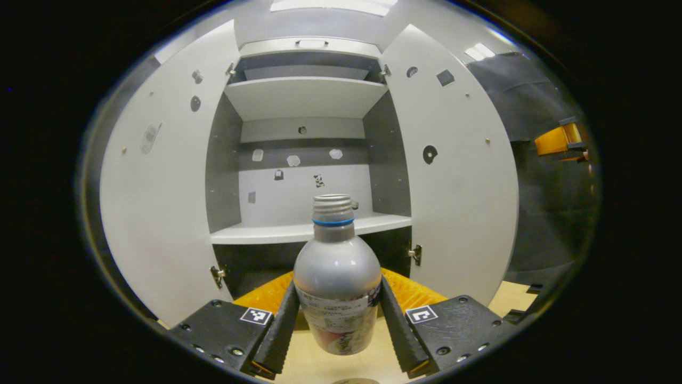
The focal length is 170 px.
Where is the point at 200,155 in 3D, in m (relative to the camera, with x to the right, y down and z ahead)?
(-0.269, -0.087, 0.236)

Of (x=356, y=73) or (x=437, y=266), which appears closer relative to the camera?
(x=437, y=266)

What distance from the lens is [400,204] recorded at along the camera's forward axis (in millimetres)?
432

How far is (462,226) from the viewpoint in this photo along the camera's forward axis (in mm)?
220

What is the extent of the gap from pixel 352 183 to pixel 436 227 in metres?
0.384

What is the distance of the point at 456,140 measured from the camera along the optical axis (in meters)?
0.220

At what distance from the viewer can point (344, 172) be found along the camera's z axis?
2.012 ft

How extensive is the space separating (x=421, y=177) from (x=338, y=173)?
333 mm

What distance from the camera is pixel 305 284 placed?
0.295ft

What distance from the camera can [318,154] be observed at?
59.1 cm

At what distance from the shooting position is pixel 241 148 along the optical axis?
1.696 ft

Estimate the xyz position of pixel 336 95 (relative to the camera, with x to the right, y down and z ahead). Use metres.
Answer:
(-0.011, -0.357, 0.450)

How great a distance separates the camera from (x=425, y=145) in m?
0.300

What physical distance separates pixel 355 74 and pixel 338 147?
355 mm

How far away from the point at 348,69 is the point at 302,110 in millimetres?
256

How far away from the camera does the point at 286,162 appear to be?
56.1 centimetres

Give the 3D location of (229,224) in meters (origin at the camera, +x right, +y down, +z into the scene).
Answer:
(-0.317, 0.096, 0.408)

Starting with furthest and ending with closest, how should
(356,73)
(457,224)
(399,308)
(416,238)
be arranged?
1. (356,73)
2. (416,238)
3. (457,224)
4. (399,308)

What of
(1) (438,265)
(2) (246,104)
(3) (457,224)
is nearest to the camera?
(3) (457,224)

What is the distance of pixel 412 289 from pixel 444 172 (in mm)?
247

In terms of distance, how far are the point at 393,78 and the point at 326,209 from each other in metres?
0.485

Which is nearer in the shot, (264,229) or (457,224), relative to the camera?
(457,224)
